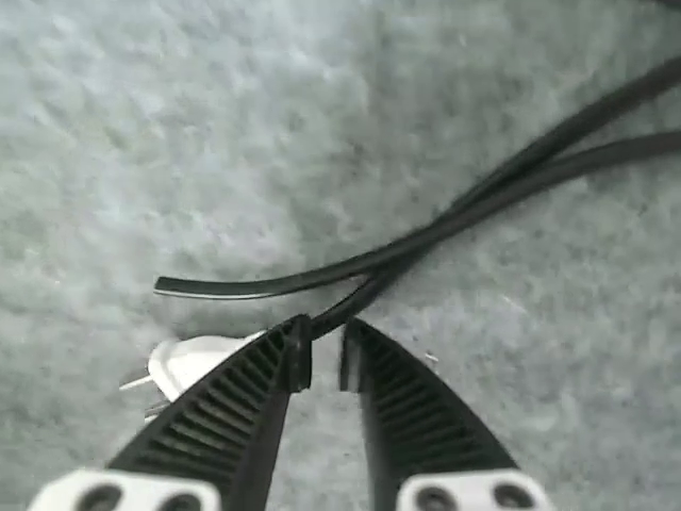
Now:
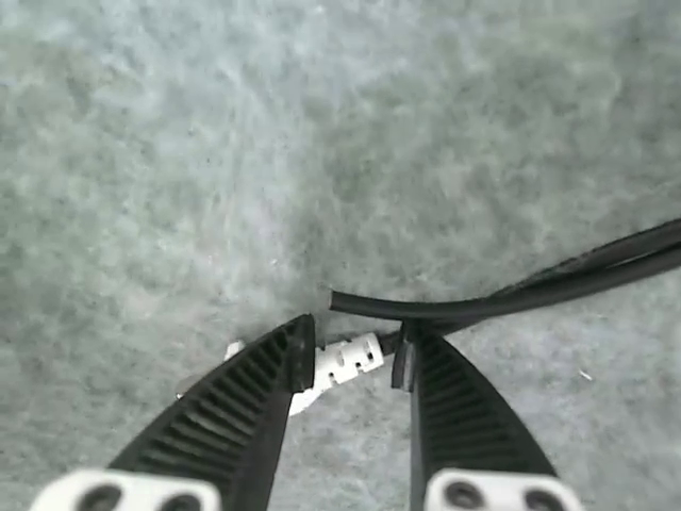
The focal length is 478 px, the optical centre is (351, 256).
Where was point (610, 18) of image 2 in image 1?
[351, 26]
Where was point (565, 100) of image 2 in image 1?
[333, 104]
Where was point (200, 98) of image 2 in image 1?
[22, 141]
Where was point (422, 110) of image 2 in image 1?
[211, 127]
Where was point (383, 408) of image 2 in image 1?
hidden
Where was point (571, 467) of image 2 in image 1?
hidden
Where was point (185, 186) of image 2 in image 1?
[26, 219]
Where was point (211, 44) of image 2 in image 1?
[21, 94]
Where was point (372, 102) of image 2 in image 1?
[166, 125]
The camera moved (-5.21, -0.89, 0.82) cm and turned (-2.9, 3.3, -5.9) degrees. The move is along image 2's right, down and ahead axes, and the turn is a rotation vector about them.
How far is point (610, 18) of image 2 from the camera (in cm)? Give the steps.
In image 1: (351, 26)
Lens distortion: small
With the camera's turn undone = (351, 26) rotated by (2.9, -3.3, 5.9) degrees = (349, -5)
Disparity in x = 349 − 610 = -261 px
Pixels from centre = 349 − 351 = -2 px
Depth = (focal length × move right − pixels from centre × move ahead) ÷ disparity = (478 × (-5.21) − (-2) × 0.82) ÷ (-261) = (-2490.38 − (-1.64)) ÷ (-261) = -2488.74 ÷ (-261) = 9.5 cm
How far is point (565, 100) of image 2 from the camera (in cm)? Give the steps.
In image 1: (333, 104)
Lens distortion: small
With the camera's turn undone = (333, 104) rotated by (2.9, -3.3, 5.9) degrees = (322, 74)
Disparity in x = 322 − 565 = -243 px
Pixels from centre = 322 − 351 = -29 px
Depth = (focal length × move right − pixels from centre × move ahead) ÷ disparity = (478 × (-5.21) − (-29) × 0.82) ÷ (-243) = (-2490.38 − (-23.78)) ÷ (-243) = -2466.6 ÷ (-243) = 10.2 cm
